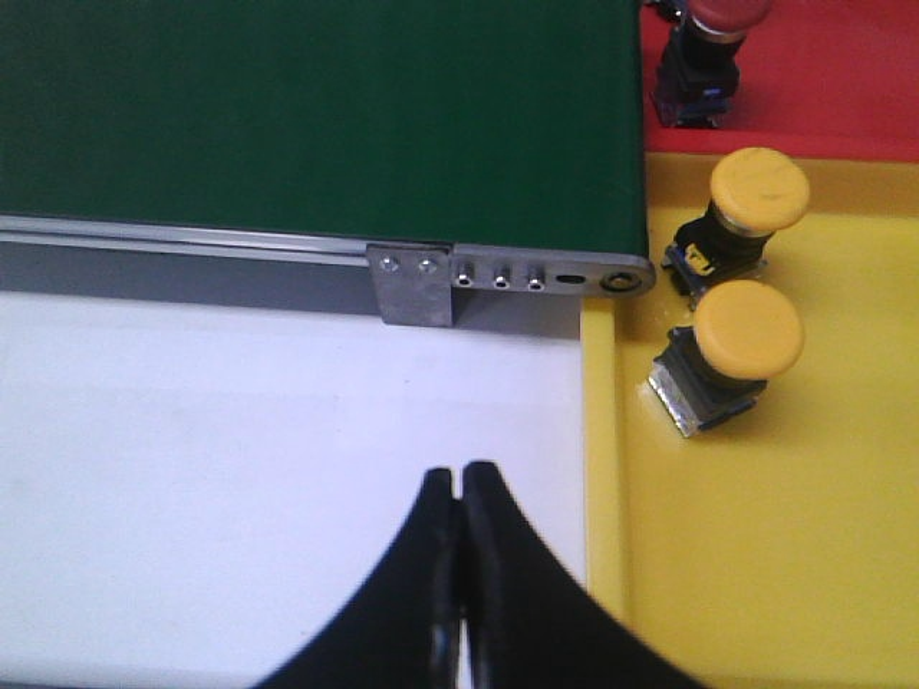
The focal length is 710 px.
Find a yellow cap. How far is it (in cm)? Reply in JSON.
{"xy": [748, 323], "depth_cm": 25.0}
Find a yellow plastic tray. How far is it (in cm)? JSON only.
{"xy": [754, 541], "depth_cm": 29.2}
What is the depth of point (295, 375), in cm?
32.8
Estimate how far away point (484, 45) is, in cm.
31.7
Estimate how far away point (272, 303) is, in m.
0.343
